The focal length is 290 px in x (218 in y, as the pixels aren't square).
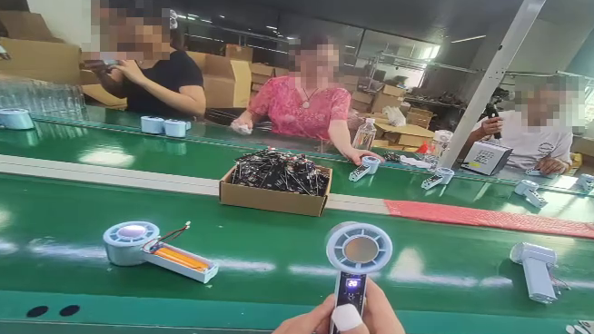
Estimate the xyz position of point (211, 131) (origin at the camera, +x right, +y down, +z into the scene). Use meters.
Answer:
(-0.371, -0.205, 1.408)

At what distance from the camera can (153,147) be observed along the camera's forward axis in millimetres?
1035

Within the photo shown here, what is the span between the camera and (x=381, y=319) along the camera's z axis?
0.235 meters

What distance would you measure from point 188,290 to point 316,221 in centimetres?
26.8

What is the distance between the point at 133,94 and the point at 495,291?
165.1cm

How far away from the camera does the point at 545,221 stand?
2.240ft

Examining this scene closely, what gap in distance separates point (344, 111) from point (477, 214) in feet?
2.283

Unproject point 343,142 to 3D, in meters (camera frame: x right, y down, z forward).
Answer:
(0.174, -0.112, 1.007)

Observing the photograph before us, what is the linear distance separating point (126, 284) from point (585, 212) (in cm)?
506.1

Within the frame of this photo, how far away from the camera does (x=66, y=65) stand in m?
1.642

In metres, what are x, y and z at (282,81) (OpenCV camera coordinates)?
(-0.047, -0.465, 1.244)

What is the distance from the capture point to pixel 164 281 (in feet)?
1.305

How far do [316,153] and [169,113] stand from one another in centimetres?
88.7

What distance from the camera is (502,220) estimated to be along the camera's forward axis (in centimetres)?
65.1

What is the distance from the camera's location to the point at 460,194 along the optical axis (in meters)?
1.118

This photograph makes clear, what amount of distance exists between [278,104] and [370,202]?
0.735 metres

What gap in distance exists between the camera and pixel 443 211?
66.2 centimetres

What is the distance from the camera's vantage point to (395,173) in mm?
1584
